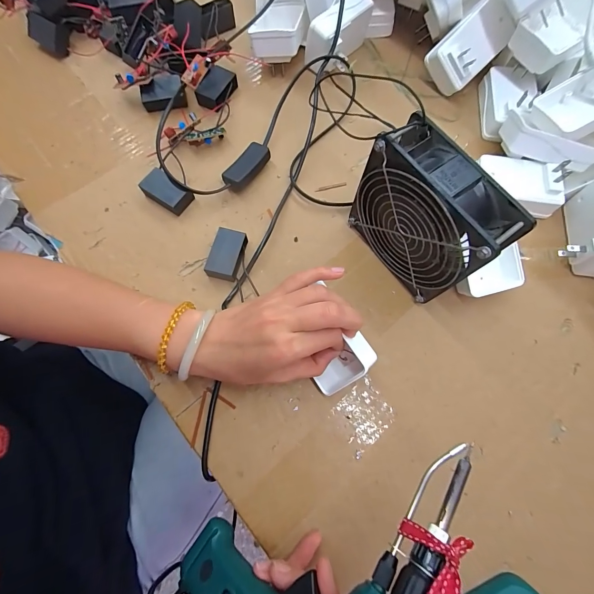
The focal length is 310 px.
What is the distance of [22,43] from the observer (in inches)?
15.44

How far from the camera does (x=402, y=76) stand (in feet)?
1.296

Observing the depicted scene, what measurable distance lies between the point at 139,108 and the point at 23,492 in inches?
16.88

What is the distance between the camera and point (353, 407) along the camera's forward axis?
0.278 metres

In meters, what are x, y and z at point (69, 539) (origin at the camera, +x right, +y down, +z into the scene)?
(-0.224, 0.238, 0.303)

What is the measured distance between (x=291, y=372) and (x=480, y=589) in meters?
0.220

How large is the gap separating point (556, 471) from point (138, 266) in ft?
1.410

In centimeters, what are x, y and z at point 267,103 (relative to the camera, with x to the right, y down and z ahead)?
(-3.7, -23.9, 38.0)

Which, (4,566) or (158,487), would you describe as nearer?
(4,566)

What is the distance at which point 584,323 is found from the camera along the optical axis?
0.306 m

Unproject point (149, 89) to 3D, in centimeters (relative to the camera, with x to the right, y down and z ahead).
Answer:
(-17.0, -23.8, 35.3)

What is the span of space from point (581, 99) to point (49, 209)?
57.9cm

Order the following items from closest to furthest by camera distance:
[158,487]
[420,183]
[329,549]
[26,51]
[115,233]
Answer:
1. [420,183]
2. [329,549]
3. [115,233]
4. [158,487]
5. [26,51]

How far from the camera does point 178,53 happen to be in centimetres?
35.9

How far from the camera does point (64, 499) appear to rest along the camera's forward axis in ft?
1.039

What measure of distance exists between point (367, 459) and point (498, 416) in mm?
128

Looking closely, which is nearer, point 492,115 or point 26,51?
point 492,115

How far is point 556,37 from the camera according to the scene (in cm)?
35.1

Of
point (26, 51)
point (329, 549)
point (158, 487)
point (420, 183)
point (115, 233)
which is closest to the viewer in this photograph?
point (420, 183)

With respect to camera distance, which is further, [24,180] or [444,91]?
[444,91]

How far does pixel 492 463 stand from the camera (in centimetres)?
26.8

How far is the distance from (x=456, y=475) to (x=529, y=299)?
8.03 inches

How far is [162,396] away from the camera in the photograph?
27.8 cm
